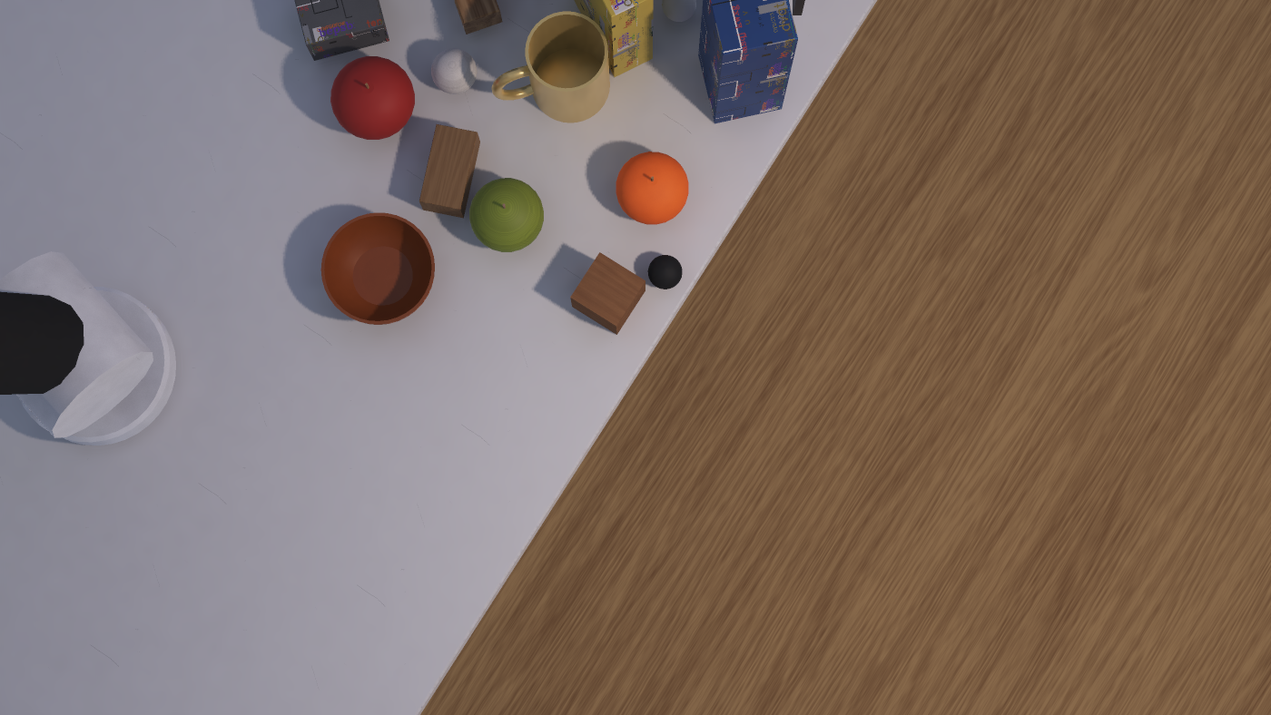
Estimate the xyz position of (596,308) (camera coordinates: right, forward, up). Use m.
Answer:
(-0.035, 1.958, 0.044)

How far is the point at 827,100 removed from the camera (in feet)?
9.02

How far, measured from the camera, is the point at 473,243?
201.9 centimetres

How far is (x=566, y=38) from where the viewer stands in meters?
2.01

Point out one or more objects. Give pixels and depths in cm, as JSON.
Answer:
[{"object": "bowl", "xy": [378, 269], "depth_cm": 201.1}]

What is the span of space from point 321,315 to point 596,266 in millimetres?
264

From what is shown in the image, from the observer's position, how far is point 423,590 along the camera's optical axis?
1.97 m

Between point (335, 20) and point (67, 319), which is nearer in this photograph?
point (67, 319)

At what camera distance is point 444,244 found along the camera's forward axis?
2019 millimetres

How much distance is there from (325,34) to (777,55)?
1.429ft

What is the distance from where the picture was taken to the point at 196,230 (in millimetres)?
2022

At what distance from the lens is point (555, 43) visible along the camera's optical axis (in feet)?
6.61

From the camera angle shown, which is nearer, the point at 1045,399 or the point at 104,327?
the point at 104,327

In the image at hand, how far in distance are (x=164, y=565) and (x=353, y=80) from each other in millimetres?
477

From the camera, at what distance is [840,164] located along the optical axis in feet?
8.97

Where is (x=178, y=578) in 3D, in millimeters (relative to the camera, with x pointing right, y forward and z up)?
(-418, 1972, -202)

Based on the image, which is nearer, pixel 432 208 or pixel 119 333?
pixel 119 333

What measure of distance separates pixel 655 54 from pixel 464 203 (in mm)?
233
